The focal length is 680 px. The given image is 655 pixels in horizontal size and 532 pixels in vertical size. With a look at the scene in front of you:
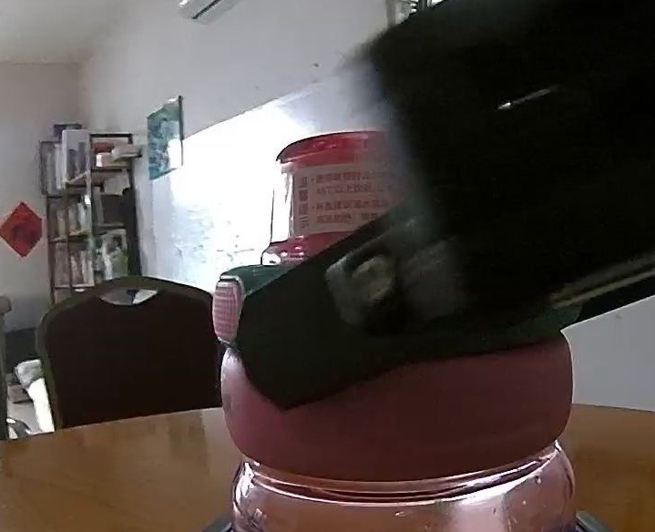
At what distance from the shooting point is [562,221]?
77 millimetres

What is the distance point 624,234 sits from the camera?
2.90 inches

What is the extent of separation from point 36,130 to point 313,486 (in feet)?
16.932

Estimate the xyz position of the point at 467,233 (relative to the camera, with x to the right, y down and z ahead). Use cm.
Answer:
(1.7, -0.4, 8.1)

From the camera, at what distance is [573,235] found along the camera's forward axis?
0.250ft

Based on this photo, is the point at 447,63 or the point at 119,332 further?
the point at 119,332

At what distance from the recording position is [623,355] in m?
1.481

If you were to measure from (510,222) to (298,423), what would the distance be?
52 mm

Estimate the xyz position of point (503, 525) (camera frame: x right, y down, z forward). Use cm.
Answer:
(3.0, 4.5, 11.1)

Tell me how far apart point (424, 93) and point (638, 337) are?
154.3 centimetres

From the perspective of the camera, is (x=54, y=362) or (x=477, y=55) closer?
(x=477, y=55)

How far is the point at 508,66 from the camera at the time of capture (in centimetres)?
8.0

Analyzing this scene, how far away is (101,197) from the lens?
412.0cm

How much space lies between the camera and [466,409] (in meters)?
0.107

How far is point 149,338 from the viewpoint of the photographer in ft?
4.498

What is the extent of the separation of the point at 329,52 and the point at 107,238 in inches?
90.14

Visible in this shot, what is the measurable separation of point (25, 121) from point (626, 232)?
17.051 ft

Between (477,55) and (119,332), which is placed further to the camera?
(119,332)

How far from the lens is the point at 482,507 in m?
0.109

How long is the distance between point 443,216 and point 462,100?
15 millimetres

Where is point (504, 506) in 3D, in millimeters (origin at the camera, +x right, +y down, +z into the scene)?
(31, 42, 111)
